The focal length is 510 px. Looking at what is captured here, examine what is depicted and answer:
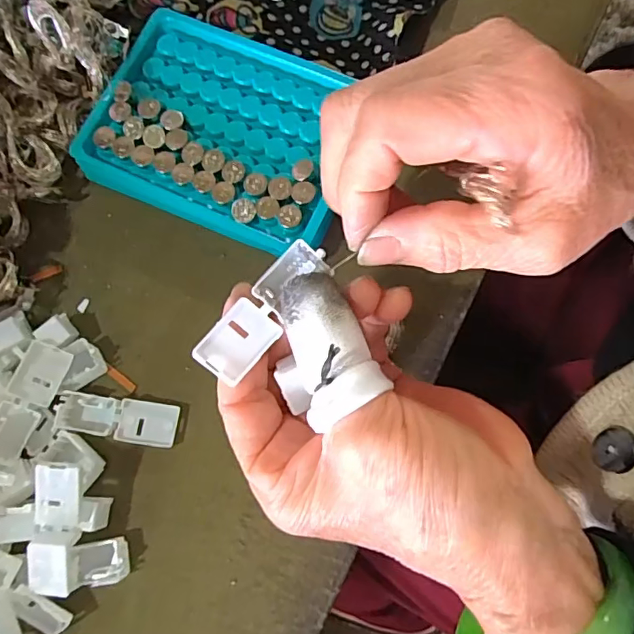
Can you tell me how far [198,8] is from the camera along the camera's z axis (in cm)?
29.3

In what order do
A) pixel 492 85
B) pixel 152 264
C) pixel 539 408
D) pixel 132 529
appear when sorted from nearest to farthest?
pixel 492 85
pixel 132 529
pixel 152 264
pixel 539 408

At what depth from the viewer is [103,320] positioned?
263 millimetres

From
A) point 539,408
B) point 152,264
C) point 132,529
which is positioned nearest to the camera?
point 132,529

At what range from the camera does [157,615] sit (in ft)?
0.749

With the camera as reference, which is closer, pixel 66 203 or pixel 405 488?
pixel 405 488

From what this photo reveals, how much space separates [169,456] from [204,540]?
1.64 inches

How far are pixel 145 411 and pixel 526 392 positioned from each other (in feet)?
0.762

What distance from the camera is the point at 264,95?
26.4 cm

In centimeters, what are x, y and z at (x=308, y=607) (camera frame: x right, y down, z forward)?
(-0.4, 12.9, 22.8)

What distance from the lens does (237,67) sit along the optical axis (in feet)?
0.878

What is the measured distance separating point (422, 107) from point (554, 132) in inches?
1.39

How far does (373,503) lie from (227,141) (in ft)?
0.616

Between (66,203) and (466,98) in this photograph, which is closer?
(466,98)

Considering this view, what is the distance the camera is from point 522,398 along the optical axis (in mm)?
330

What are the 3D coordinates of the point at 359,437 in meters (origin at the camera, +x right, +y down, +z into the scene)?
(0.013, 0.036, 0.153)

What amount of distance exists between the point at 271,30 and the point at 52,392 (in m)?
0.222

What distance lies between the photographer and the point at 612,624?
0.168 metres

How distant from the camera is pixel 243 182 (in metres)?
0.248

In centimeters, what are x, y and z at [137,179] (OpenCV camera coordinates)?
(-9.0, -6.9, 25.6)

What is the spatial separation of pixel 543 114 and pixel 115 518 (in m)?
0.237

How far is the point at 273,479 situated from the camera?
174 mm
